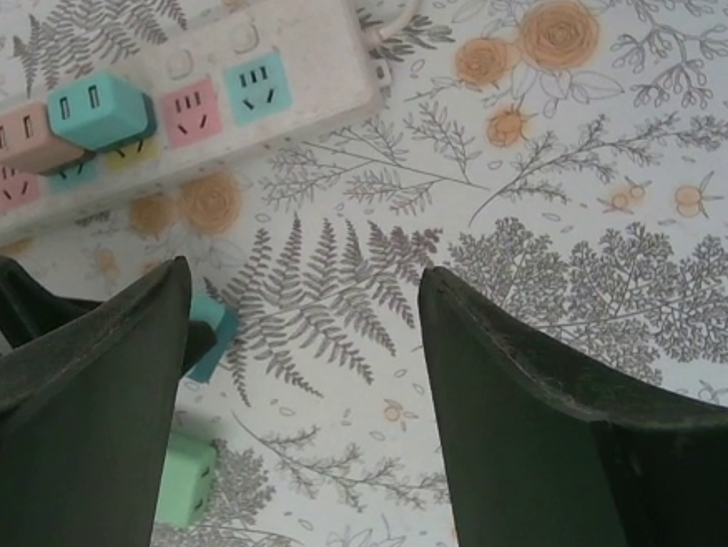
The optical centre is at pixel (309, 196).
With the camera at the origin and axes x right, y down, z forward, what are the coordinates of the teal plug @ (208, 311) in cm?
(-5.5, 6.2, 35.5)
